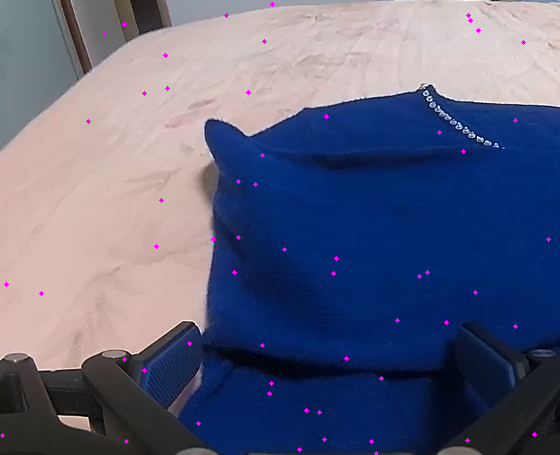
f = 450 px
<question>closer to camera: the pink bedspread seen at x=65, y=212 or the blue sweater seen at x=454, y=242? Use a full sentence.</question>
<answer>Of the blue sweater seen at x=454, y=242 and the pink bedspread seen at x=65, y=212, the one nearer the lens is the blue sweater.</answer>
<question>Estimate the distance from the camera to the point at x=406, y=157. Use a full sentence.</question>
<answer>The camera sees the point at x=406, y=157 at a depth of 0.238m.</answer>
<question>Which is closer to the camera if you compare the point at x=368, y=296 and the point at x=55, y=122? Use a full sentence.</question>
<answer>Between the point at x=368, y=296 and the point at x=55, y=122, the one closer to the camera is the point at x=368, y=296.</answer>
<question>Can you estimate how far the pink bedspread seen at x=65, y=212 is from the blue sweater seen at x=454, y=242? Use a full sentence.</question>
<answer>Going straight from the blue sweater seen at x=454, y=242 to the pink bedspread seen at x=65, y=212 covers 0.251m.</answer>
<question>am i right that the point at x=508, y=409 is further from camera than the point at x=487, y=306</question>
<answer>No</answer>
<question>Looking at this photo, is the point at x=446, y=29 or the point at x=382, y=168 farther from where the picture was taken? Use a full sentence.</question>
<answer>Out of the point at x=446, y=29 and the point at x=382, y=168, the one further from the camera is the point at x=446, y=29.</answer>
